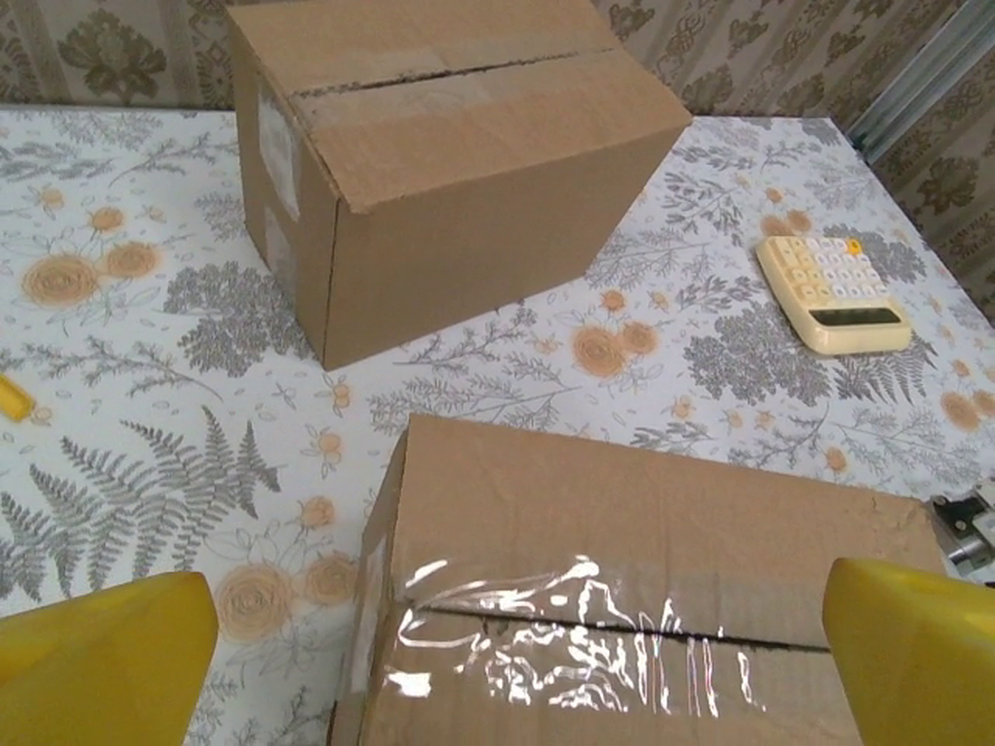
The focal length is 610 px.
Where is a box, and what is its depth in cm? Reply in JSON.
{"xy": [446, 154], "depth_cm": 29.6}
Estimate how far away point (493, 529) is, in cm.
20.7
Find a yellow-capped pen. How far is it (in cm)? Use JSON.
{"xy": [16, 400], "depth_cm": 33.2}
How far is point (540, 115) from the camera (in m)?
0.33
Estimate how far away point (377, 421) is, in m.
0.39
